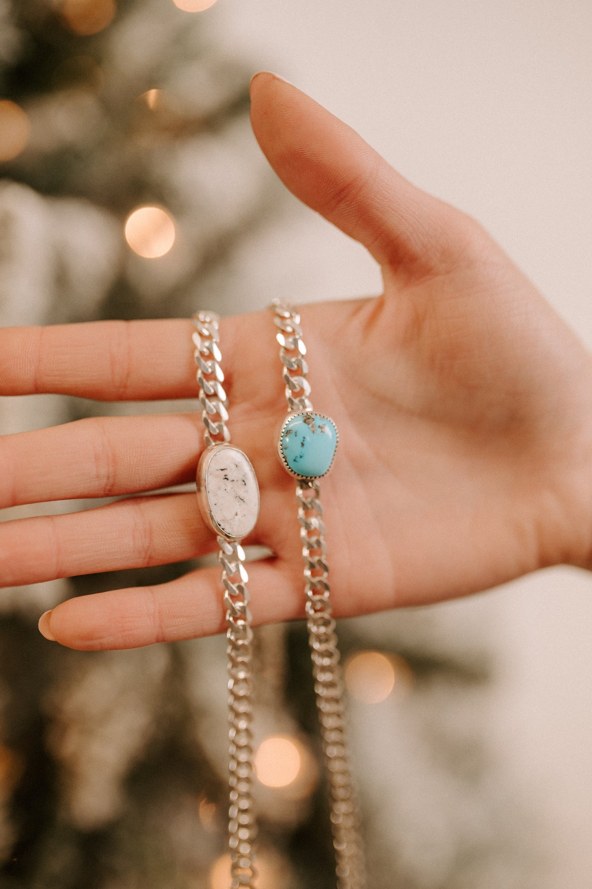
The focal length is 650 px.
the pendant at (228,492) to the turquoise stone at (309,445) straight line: 21mm
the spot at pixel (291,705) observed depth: 166mm
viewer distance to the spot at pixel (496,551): 160mm
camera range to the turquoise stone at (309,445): 143mm
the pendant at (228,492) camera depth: 139mm
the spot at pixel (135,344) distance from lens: 146mm
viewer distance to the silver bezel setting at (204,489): 138mm
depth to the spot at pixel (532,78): 194mm
